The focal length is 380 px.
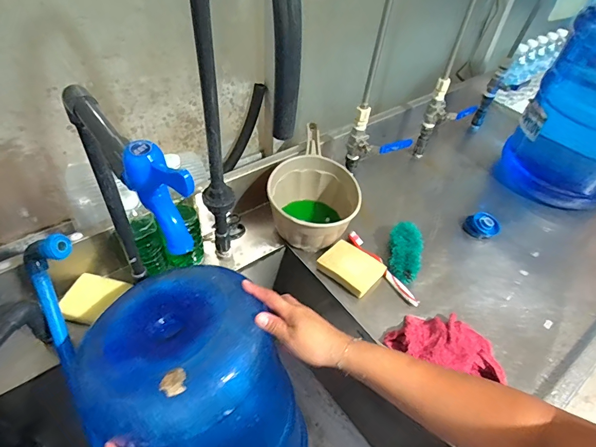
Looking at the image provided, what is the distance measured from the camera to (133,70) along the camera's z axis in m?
0.622

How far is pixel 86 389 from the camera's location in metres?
0.446

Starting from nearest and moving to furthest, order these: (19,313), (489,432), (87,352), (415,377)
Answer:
(489,432) < (415,377) < (87,352) < (19,313)

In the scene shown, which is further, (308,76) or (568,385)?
(308,76)

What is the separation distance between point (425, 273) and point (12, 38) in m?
0.748

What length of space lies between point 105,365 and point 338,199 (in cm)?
49.6

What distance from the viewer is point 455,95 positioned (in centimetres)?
95.7

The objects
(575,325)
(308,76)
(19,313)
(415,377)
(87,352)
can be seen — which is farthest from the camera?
(308,76)

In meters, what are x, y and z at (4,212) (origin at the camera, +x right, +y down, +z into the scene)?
(-0.491, -0.018, 0.639)

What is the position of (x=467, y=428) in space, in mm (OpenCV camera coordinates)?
(172, 207, 386)

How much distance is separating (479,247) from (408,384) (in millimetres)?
448

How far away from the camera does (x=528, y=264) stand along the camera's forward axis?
2.482 ft

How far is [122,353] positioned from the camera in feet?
1.511

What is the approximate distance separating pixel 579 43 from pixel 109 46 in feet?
2.659

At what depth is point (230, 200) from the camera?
61.4cm

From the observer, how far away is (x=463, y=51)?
1.101 m

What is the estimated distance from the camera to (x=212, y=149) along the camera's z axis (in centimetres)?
54.2

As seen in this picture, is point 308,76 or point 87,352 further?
point 308,76

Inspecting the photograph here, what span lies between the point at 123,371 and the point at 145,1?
525 mm

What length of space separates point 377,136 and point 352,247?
415 millimetres

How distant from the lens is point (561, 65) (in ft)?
2.639

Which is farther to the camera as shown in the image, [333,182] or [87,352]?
[333,182]

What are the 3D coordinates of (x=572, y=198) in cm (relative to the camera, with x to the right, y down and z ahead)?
(60.0, -5.4, 83.4)
